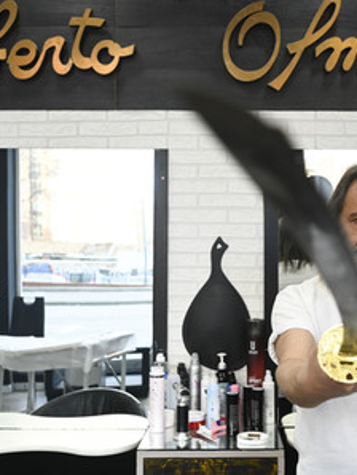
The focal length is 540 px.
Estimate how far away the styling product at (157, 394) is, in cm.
216.5
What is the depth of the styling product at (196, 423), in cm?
183.5
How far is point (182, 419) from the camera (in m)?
2.060
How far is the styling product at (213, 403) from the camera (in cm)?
185.0
